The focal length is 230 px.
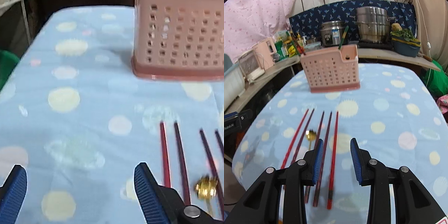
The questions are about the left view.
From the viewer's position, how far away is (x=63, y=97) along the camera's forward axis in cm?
32.4

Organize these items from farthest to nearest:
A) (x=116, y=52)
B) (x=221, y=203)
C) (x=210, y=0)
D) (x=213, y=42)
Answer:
1. (x=116, y=52)
2. (x=213, y=42)
3. (x=210, y=0)
4. (x=221, y=203)

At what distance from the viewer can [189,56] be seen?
329 mm

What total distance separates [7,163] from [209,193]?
235 millimetres

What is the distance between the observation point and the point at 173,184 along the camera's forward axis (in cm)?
23.9

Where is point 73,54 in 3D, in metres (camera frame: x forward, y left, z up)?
(0.402, 0.069, 0.105)

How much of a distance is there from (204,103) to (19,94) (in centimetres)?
28.0

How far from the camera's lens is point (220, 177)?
9.62 inches

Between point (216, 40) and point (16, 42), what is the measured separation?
2.103ft

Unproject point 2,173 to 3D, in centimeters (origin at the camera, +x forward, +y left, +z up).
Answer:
(23.6, 12.5, -7.3)

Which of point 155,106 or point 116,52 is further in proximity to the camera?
point 116,52

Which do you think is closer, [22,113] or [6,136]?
[6,136]

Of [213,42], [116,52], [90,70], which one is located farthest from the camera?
[116,52]

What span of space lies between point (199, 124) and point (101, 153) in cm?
14.0

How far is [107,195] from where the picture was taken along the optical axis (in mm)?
229

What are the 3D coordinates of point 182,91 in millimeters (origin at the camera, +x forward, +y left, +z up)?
(340, -110, 30)

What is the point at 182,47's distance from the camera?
31.8cm

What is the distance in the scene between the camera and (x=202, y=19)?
0.282m

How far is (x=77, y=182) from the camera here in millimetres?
237

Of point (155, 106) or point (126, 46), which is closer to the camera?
point (155, 106)

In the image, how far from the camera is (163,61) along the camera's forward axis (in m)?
0.340

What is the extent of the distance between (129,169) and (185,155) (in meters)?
0.073

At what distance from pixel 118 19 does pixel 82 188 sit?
1.351 ft
